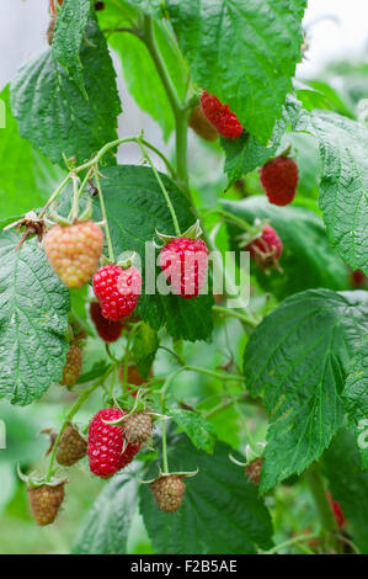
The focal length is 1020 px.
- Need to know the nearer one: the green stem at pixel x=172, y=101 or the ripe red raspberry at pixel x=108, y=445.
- The ripe red raspberry
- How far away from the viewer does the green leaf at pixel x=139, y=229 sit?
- 36.3 centimetres
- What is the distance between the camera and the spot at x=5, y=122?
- 44.8 centimetres
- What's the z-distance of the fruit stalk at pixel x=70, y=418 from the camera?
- 38.2 centimetres
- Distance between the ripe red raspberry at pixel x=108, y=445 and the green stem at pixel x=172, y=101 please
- 14.2 centimetres
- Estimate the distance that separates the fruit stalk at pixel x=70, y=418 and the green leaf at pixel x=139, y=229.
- 7.7 centimetres
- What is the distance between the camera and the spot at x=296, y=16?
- 31.8 centimetres
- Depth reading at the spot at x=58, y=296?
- 34.1 centimetres
